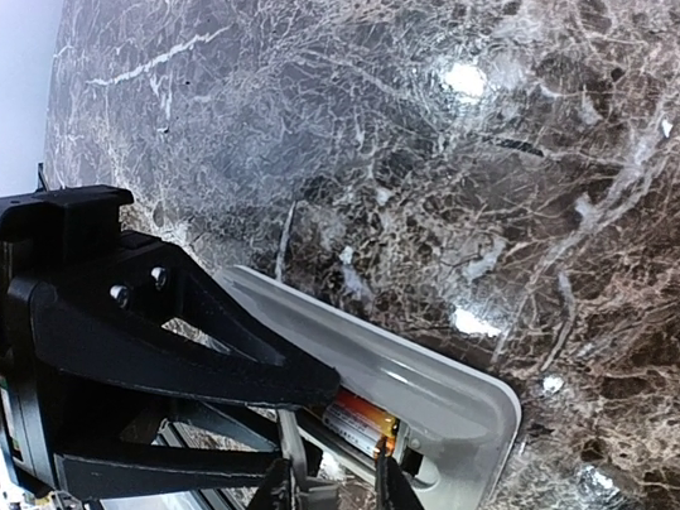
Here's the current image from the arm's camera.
<question>What is the distance between the camera and the spot at pixel [148, 349]?</question>
<answer>Approximately 9.3 centimeters</answer>
<question>Range to the spot at pixel [376, 57]?</question>
<answer>Approximately 12.6 centimeters</answer>
<question>I want to know how far the spot at pixel [642, 294] is from the camera.</question>
<answer>Approximately 8.2 centimeters</answer>
<question>Quick sanity check: the spot at pixel [620, 102] more than 20 centimeters out from the camera? Yes or no?</question>
<answer>No</answer>
